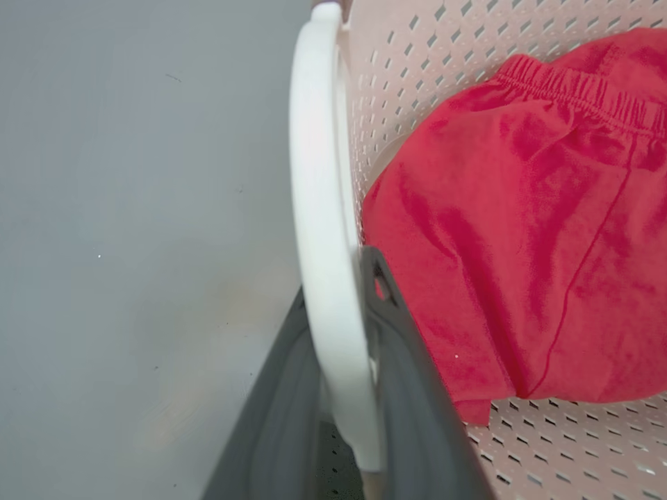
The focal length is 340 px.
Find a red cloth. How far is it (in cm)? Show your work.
Location: (574, 203)
Opposite edges: (554, 62), (604, 401)
Apparent size = sqrt((604 - 554)**2 + (401 - 62)**2) = 343 px
Physical size ~ 17.9 cm
Depth = focal length * physical size / apparent size = 340 * 17.9 / 343 = 17.7 cm
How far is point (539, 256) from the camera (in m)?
0.170
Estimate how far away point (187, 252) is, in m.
0.331
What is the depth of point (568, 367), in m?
0.163
